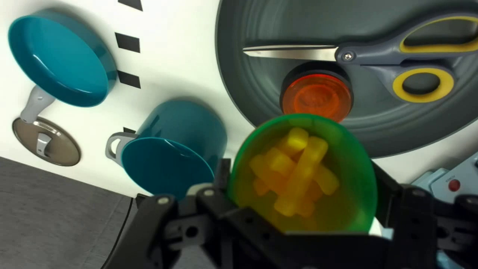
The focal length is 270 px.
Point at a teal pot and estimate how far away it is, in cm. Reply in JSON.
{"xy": [198, 119], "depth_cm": 31.7}
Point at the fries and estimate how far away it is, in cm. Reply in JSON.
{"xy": [298, 171], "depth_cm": 16.4}
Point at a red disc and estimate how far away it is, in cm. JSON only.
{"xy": [317, 97], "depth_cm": 27.3}
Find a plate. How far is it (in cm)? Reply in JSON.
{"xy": [403, 127], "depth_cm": 29.2}
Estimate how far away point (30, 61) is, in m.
0.333
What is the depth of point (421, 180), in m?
0.340
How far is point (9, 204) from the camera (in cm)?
88.9
